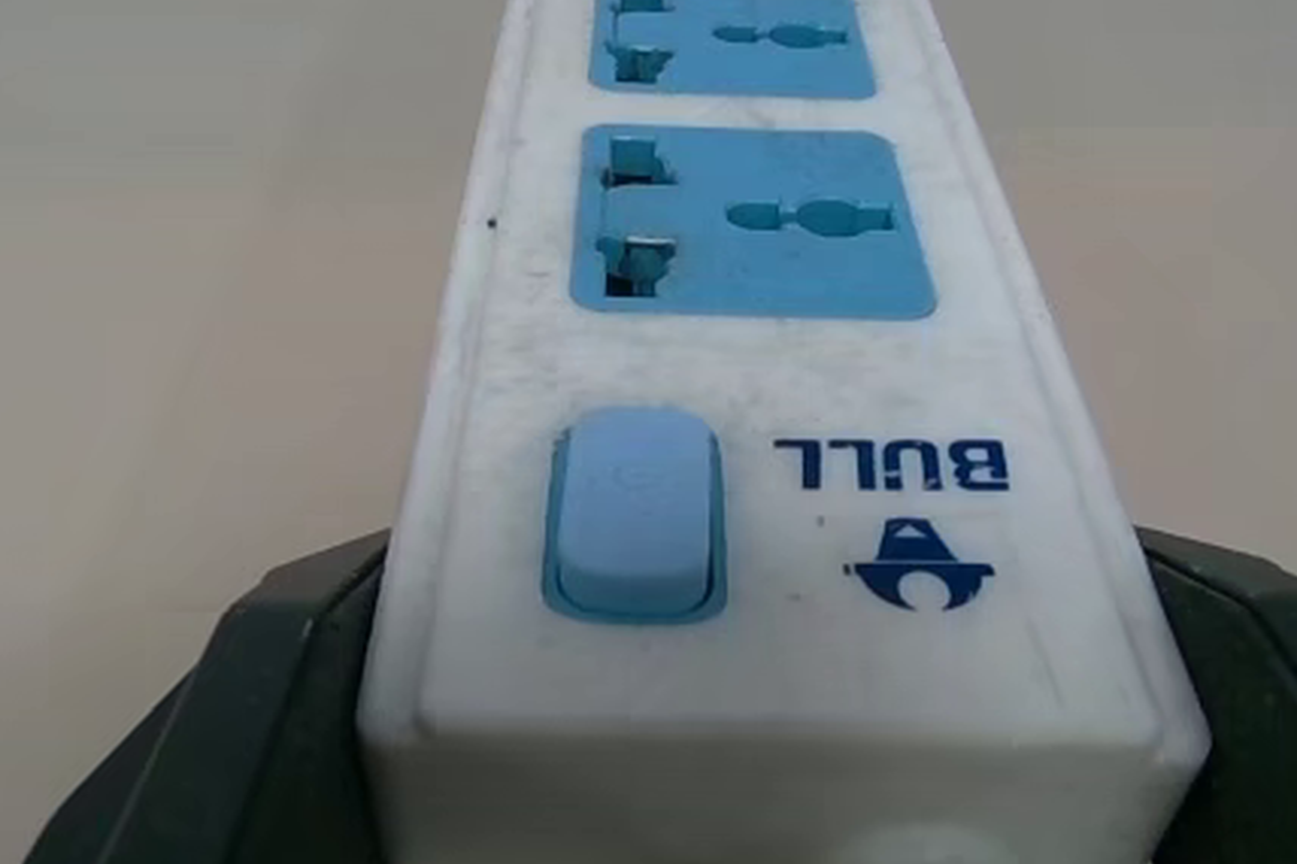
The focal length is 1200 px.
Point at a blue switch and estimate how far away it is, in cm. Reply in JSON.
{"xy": [625, 516], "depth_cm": 8.1}
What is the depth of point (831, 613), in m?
0.079
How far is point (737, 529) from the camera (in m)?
0.084
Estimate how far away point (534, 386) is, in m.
0.094
